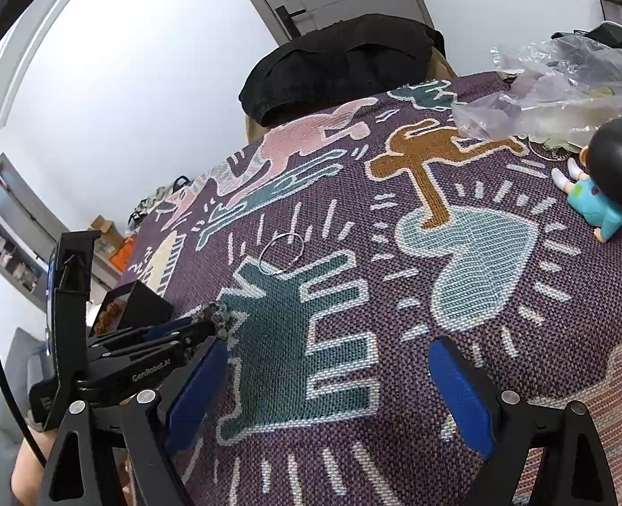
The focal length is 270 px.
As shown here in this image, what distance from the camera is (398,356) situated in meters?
0.148

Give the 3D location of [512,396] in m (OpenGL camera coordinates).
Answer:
(0.064, -0.046, -0.061)

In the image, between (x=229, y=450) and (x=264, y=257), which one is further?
(x=264, y=257)

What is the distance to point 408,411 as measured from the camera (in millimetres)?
123

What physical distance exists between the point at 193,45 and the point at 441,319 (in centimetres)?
179.5

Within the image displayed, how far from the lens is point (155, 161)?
1.691m

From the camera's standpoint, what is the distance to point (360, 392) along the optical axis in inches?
5.67

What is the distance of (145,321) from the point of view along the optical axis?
9.94 inches

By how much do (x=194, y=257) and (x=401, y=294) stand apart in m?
0.276

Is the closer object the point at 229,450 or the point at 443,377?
the point at 443,377

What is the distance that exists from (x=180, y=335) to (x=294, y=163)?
281mm

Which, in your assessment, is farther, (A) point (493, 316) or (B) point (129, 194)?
(B) point (129, 194)

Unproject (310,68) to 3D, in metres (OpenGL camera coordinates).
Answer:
(-0.006, 0.415, -0.519)

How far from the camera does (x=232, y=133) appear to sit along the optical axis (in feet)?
5.292

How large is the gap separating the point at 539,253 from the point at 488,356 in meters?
0.082

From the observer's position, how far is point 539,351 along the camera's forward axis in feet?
0.336

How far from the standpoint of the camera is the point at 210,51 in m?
1.204

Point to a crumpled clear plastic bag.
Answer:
(567, 88)
